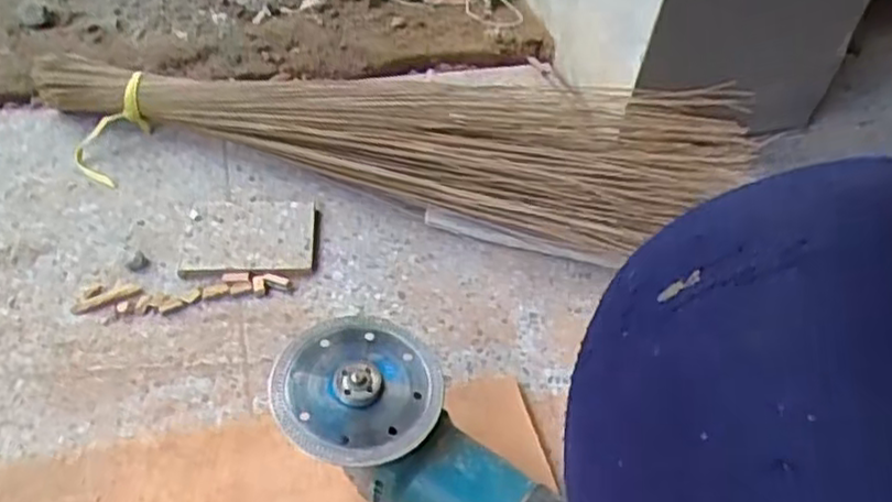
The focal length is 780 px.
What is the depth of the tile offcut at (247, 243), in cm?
67.1
